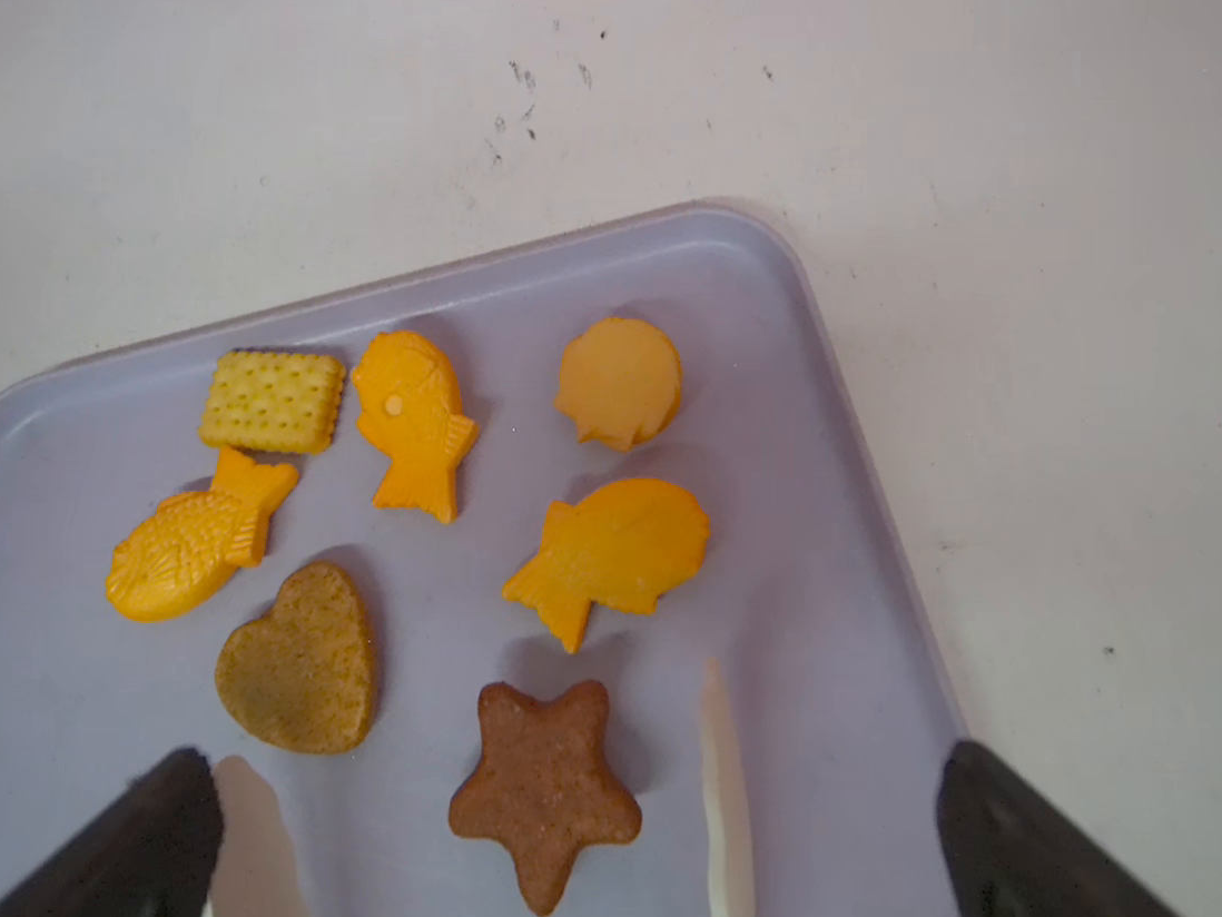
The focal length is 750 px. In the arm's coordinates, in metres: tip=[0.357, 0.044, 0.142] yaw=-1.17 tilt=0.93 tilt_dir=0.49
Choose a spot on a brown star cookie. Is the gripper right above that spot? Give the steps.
Brown star cookie: at (540, 800)
Spot straight below the gripper: (647, 772)
Gap right in the picture ≈ -0.028 m
Gap up in the picture ≈ -0.007 m
Picture right, in the arm's axes = (cos(yaw), sin(yaw)) = (cos(-1.17), sin(-1.17)) = (0.390, -0.921)
Picture up, in the arm's axes = (-sin(yaw), cos(yaw)) = (0.921, 0.390)
Move = gap right × picture right + gap up × picture up = -0.028 × (0.390, -0.921) + (-0.007) × (0.921, 0.390) = (-0.017, 0.023) m
Goal = tip + move = (0.357, 0.044) + (-0.017, 0.023) = (0.340, 0.067) m
Length of the move = √((-0.017)² + 0.023²) = 0.029 m
Lined up (within 0.02 m)? 0.029 ≥ 0.02, so no
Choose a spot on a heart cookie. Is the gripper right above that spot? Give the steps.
Heart cookie: at (295, 661)
Spot straight below the gripper: (647, 772)
Gap right in the picture ≈ -0.107 m
Gap up in the picture ≈ 0.028 m
Picture right, in the arm's axes = (cos(yaw), sin(yaw)) = (cos(-1.17), sin(-1.17)) = (0.390, -0.921)
Picture up, in the arm's axes = (-sin(yaw), cos(yaw)) = (0.921, 0.390)
Move = gap right × picture right + gap up × picture up = -0.107 × (0.390, -0.921) + 0.028 × (0.921, 0.390) = (-0.016, 0.109) m
Goal = tip + move = (0.357, 0.044) + (-0.016, 0.109) = (0.341, 0.153) m
Length of the move = √((-0.016)² + 0.109²) = 0.110 m
Lined up (within 0.02 m)? 0.110 ≥ 0.02, so no
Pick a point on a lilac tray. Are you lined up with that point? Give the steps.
Lilac tray: at (50, 699)
Spot straight below the gripper: (647, 772)
Gap right in the picture ≈ -0.194 m
Gap up in the picture ≈ 0.018 m
Picture right, in the arm's axes = (cos(yaw), sin(yaw)) = (cos(-1.17), sin(-1.17)) = (0.390, -0.921)
Picture up, in the arm's axes = (-sin(yaw), cos(yaw)) = (0.921, 0.390)
Move = gap right × picture right + gap up × picture up = -0.194 × (0.390, -0.921) + 0.018 × (0.921, 0.390) = (-0.059, 0.186) m
Goal = tip + move = (0.357, 0.044) + (-0.059, 0.186) = (0.298, 0.230) m
Length of the move = √((-0.059)² + 0.186²) = 0.195 m
Lined up (within 0.02 m)? 0.195 ≥ 0.02, so no
